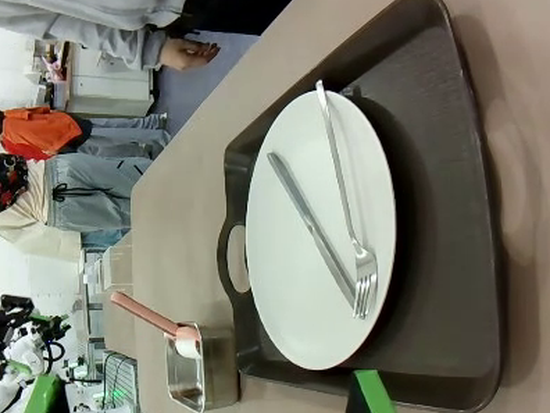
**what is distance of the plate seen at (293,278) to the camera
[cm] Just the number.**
50.5

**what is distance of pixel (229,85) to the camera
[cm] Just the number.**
71.6

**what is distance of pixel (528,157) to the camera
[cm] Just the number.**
28.6

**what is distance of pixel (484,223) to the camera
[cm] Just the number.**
31.5

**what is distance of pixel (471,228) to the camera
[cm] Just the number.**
32.5

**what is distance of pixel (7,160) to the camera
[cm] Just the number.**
175.3

